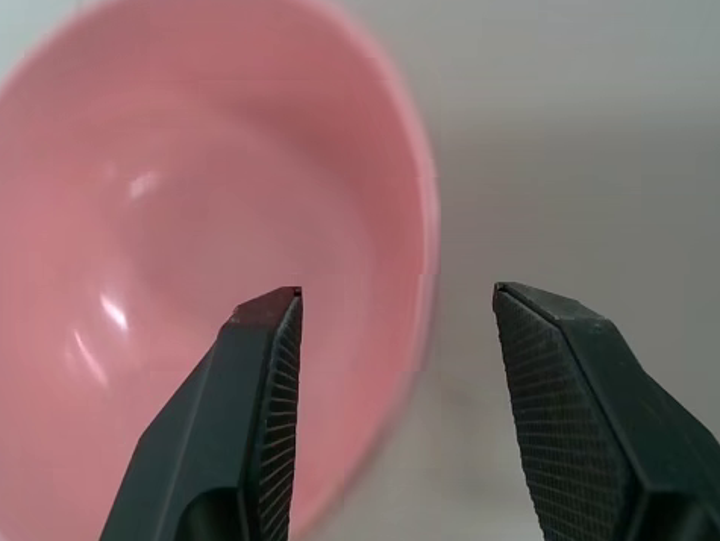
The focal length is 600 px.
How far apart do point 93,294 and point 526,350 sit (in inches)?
5.58

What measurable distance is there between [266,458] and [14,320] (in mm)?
135

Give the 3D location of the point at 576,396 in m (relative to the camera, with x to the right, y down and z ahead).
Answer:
(0.025, 0.014, 0.070)

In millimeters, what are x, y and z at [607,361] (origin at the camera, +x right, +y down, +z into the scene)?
(29, 11, 72)

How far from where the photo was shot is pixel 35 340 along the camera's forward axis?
6.69 inches

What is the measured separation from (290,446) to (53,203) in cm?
13.2

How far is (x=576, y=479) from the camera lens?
0.071 meters

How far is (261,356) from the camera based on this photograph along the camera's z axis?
7.3 cm

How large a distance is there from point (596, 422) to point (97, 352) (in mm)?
155

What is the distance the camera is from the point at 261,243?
0.176 m

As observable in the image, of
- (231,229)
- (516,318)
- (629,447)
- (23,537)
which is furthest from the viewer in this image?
(231,229)

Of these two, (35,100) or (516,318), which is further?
(35,100)

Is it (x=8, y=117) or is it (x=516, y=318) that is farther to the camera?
(x=8, y=117)

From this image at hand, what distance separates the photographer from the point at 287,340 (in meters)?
0.083

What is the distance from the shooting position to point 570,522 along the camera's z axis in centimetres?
7.3

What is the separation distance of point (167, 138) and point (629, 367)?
147mm

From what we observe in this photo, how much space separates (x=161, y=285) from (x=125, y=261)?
0.014m

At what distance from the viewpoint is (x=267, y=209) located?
0.175 meters

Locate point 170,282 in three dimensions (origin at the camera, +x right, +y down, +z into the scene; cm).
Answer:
(-5.9, 0.4, 18.4)

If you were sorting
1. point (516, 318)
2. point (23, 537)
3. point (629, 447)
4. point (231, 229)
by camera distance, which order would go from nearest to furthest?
point (629, 447)
point (516, 318)
point (23, 537)
point (231, 229)

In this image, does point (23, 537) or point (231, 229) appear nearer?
point (23, 537)

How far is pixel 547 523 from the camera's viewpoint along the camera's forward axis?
0.081 metres

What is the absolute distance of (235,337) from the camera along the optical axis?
0.077 metres
